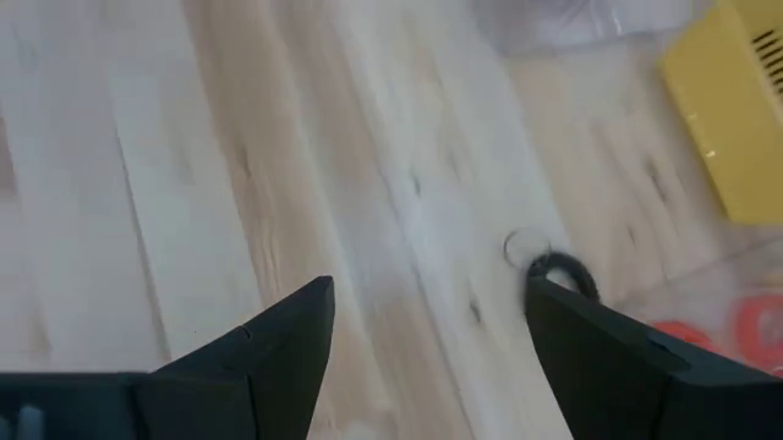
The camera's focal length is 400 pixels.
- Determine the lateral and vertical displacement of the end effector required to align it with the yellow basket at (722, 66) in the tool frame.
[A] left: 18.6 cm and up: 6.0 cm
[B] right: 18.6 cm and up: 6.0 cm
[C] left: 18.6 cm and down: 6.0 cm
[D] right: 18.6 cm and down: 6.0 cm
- B
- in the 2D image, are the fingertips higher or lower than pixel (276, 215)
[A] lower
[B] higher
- A
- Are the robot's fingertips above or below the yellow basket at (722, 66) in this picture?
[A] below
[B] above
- A
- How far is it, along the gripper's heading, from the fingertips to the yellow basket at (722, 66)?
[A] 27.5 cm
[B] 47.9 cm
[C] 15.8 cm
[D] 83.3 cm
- C
